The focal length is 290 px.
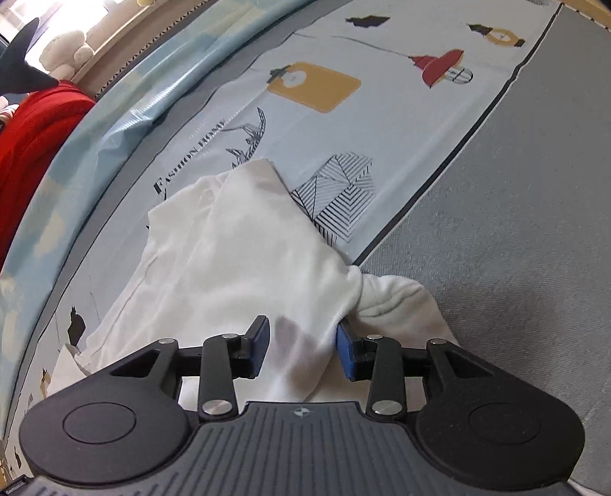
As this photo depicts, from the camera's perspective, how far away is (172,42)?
490 mm

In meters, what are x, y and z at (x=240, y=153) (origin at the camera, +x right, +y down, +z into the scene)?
(-0.069, -0.100, 0.289)

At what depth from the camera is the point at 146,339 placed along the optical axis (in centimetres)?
24.2

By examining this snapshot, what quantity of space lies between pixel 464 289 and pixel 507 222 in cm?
6.0

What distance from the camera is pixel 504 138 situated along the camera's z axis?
0.186 meters

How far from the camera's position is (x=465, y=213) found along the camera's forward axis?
0.180 meters

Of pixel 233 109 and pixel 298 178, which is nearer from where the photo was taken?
pixel 298 178

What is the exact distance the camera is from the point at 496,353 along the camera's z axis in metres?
0.140

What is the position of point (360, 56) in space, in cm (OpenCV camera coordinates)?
(6.5, -23.0, 28.7)

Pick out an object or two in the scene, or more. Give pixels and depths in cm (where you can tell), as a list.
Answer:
- printed sheet (382, 113): 24.0 cm
- white plush toy (67, 49)

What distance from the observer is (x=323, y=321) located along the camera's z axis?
0.480 ft

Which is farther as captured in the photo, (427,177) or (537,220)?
(427,177)

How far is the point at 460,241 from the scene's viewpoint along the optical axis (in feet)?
0.574

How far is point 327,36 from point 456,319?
1.275 feet

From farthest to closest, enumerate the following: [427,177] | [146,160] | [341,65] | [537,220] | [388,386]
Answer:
[146,160]
[341,65]
[427,177]
[537,220]
[388,386]

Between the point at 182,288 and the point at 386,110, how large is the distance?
0.242 meters

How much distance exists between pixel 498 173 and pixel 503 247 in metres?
0.061

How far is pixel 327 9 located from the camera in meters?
0.375
